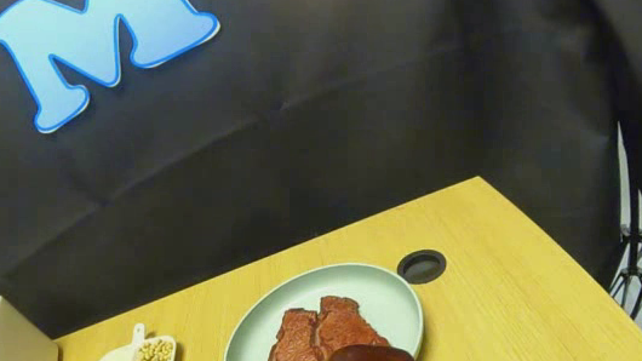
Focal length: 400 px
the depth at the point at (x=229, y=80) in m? 0.563
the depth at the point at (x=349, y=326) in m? 0.335
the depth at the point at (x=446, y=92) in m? 0.580
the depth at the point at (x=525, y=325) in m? 0.283
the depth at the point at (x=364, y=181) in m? 0.625
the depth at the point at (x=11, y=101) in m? 0.498
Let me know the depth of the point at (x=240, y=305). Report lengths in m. 0.462
